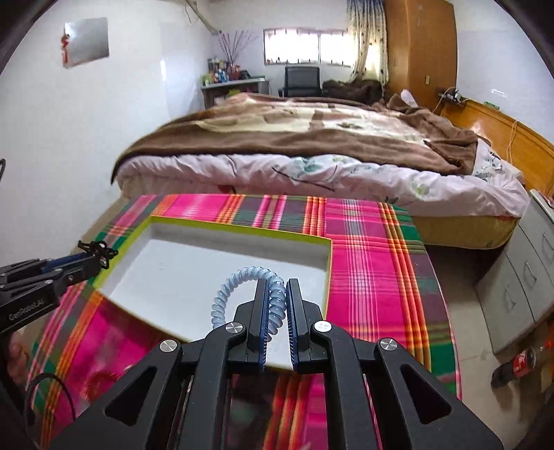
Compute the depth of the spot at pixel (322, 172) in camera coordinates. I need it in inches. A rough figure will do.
~23 inches
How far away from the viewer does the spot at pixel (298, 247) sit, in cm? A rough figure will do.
~26 centimetres
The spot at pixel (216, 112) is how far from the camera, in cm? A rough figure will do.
~100 centimetres
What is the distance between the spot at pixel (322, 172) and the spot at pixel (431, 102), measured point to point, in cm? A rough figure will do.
~185 centimetres
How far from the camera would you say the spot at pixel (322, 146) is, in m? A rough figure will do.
~0.69 metres
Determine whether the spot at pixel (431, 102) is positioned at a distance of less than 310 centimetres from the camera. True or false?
True
